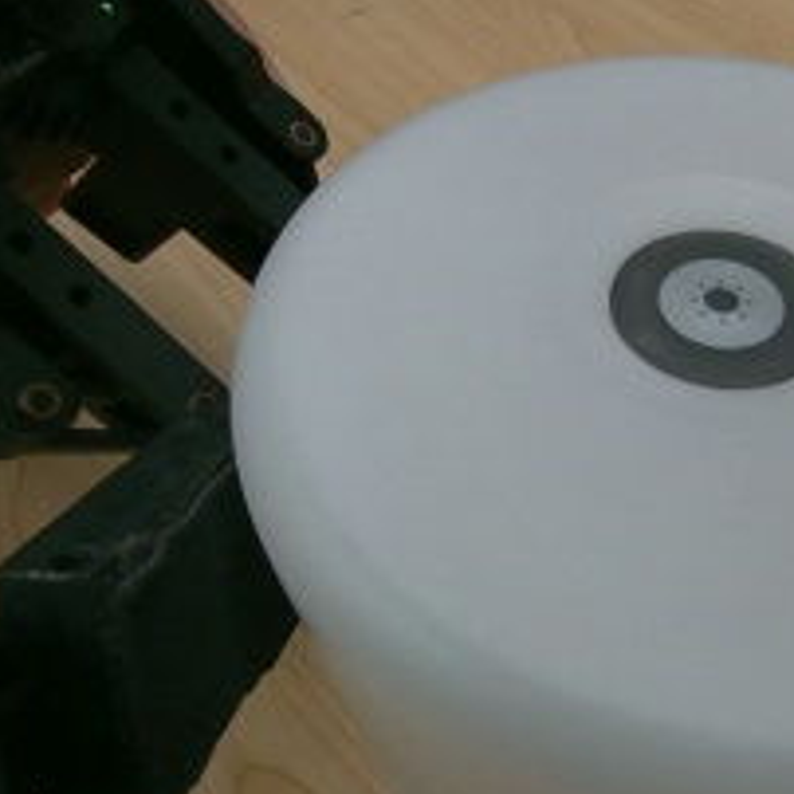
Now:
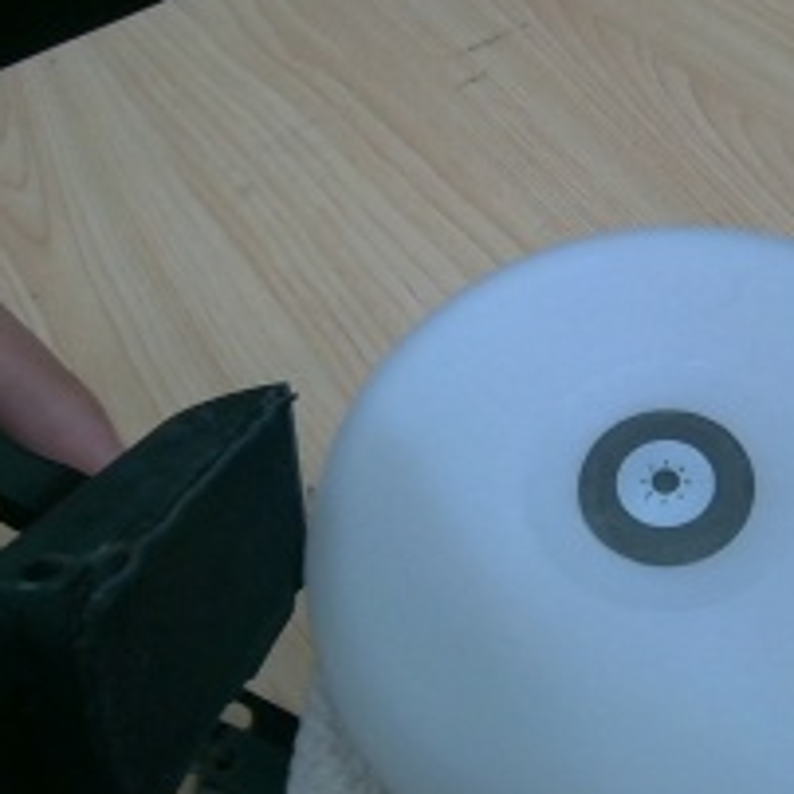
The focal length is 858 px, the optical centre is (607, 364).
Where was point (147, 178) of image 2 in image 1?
out of view
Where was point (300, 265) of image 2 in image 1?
hidden
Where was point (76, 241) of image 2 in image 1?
out of view
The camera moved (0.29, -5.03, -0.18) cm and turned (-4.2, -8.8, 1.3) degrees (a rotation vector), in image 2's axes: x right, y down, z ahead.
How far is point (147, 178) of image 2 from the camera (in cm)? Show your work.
Same point in image 1: out of view, so can't triangulate
Estimated depth: about 33.3 cm
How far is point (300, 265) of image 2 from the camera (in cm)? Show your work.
Same point in image 1: hidden, so can't triangulate
Estimated depth: about 29.5 cm
